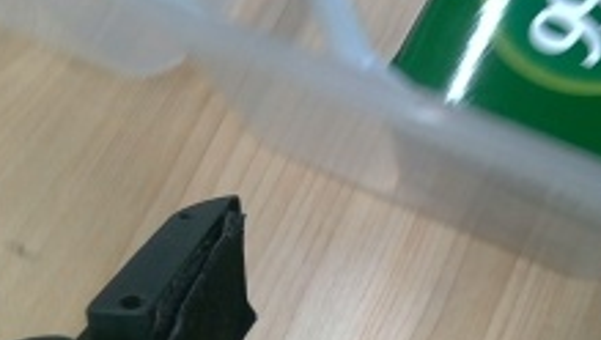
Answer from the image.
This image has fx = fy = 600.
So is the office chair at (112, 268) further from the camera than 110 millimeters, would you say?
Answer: The camera can't see the office chair from here.
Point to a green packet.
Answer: (588, 9)
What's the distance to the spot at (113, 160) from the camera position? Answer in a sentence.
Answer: Seen from the camera, the spot at (113, 160) lies at a depth of 260 millimeters.
